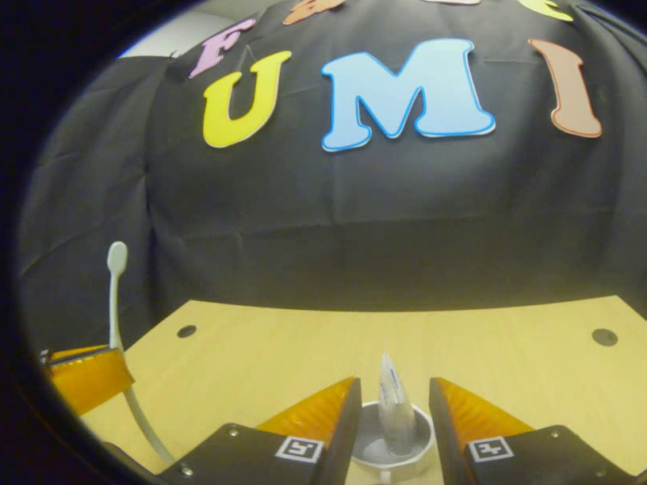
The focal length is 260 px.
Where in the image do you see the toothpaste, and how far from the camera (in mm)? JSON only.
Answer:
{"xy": [394, 406], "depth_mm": 118}

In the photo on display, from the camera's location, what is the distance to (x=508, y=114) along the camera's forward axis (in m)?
0.331

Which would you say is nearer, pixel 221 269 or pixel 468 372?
pixel 468 372

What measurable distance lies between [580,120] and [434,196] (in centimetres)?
38.7

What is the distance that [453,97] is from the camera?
374 millimetres

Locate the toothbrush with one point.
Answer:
(117, 259)

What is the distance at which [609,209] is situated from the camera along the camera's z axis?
0.265 m

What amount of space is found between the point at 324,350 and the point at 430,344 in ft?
0.547

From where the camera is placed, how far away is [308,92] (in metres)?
0.512

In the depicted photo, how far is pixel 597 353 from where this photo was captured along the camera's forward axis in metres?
0.161

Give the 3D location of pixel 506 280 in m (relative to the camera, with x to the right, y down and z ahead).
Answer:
(0.365, 0.082, 0.411)

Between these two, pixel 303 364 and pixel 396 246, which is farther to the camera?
pixel 396 246

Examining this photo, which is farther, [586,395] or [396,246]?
[396,246]

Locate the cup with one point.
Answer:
[373,449]

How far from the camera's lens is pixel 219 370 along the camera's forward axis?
1.166 feet

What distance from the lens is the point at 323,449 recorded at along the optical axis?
0.207 ft

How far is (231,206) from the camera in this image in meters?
0.661

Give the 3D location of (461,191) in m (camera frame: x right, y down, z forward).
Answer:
(0.250, -0.116, 0.415)

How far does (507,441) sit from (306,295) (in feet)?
1.951

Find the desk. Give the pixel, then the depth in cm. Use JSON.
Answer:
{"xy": [523, 361], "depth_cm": 22.2}

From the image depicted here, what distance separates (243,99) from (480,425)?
0.817 m
